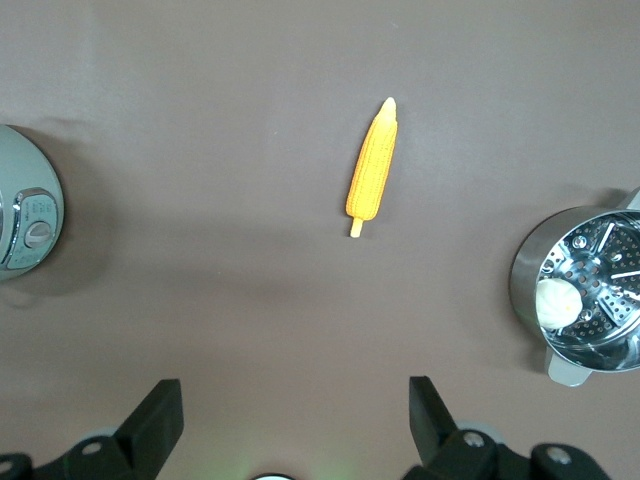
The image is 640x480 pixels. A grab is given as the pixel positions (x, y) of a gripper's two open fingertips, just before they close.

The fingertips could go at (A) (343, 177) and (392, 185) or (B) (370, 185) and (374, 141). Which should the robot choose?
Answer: A

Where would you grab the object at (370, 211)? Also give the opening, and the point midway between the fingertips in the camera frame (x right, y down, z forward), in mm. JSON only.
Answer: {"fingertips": [[349, 163], [392, 174]], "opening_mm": 68, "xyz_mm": [74, -110, 588]}

